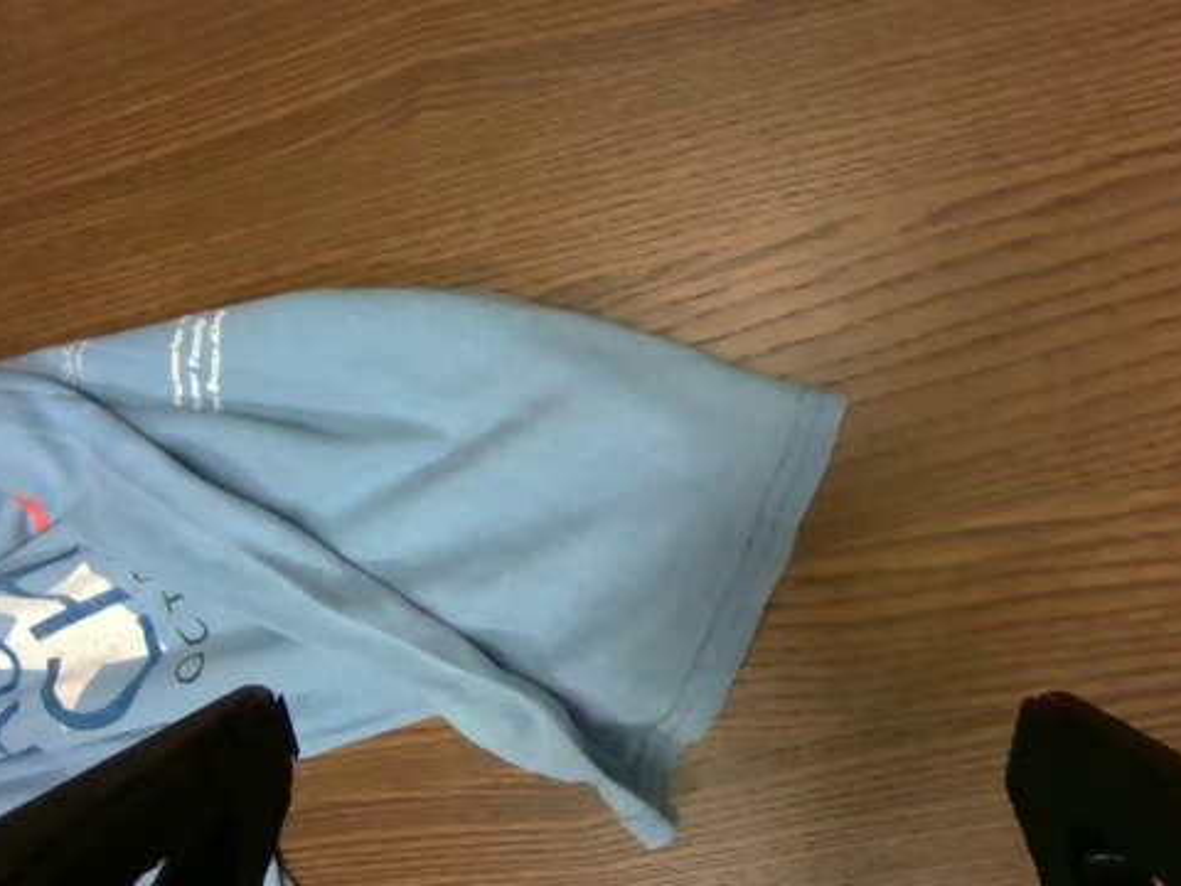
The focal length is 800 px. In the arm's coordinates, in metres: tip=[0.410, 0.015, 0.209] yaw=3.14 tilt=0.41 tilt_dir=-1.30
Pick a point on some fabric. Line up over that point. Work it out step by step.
Fabric: at (414, 505)
Spot straight below the gripper: (718, 511)
Error right in the image: about -0.124 m
Error up in the image: about -0.001 m
Image right, in the arm's axes = (cos(yaw), sin(yaw)) = (cos(3.14), sin(3.14)) = (-1.000, 0.002)
Image up, in the arm's axes = (-sin(yaw), cos(yaw)) = (-0.002, -1.000)
Move = error right * image right + error up * image up = -0.124 * (-1.000, 0.002) + (-0.001) * (-0.002, -1.000) = (0.124, 0.001) m
Target = tip + move = (0.410, 0.015) + (0.124, 0.001) = (0.534, 0.016) m
Length of the move = sqrt(0.124^2 + 0.001^2) = 0.124 m
Already lined up (within 0.02 m)? 0.124 >= 0.02, so no
